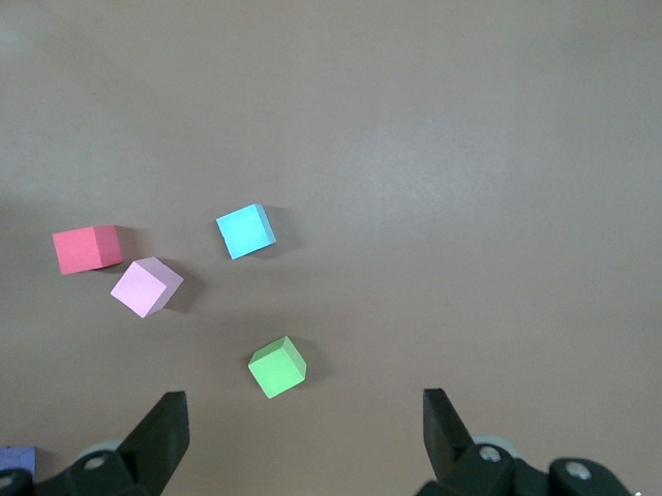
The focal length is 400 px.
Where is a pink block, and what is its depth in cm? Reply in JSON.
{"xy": [148, 283], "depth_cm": 56.0}
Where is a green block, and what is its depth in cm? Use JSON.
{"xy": [276, 366], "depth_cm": 57.3}
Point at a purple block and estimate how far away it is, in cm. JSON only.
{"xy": [26, 460], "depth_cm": 64.0}
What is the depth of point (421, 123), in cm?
60.1
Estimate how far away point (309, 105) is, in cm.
59.9
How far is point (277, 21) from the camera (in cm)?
58.9
